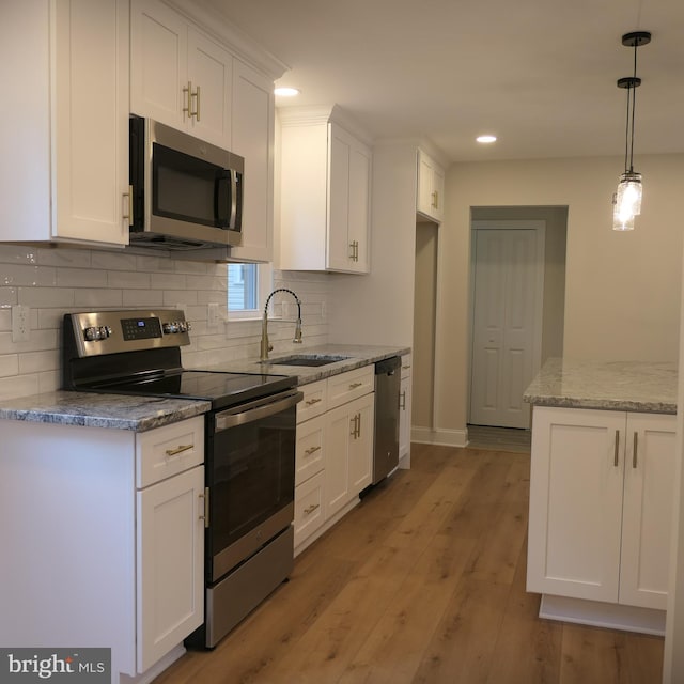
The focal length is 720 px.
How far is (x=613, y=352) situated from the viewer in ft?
18.3

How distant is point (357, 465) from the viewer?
407cm

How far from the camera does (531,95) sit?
3875 millimetres

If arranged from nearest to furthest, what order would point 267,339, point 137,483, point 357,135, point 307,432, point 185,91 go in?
point 137,483, point 185,91, point 307,432, point 267,339, point 357,135

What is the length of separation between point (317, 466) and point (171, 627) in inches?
52.3

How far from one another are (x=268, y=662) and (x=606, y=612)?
1.32 m

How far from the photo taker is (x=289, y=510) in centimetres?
302

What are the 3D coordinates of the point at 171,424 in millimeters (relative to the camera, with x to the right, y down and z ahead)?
(-522, 254, 2191)

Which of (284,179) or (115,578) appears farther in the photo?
(284,179)

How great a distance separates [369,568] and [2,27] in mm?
2557

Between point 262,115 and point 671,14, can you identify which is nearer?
point 671,14

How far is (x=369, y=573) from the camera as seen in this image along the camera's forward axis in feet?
10.6

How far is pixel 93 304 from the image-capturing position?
2742mm

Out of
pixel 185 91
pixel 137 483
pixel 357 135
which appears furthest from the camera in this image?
pixel 357 135

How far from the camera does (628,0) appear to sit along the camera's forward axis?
264 cm

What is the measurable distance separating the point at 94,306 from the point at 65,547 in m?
0.97

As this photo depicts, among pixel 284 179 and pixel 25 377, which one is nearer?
pixel 25 377

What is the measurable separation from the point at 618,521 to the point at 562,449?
325 mm

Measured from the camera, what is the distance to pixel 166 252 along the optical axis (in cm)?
319

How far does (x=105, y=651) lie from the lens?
84.6 inches

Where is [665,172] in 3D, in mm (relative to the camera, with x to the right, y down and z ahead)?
(2426, -1271, 5371)

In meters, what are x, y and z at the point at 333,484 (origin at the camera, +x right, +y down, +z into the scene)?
(-0.04, 0.74, 3.71)

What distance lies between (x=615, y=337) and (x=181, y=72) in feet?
13.4
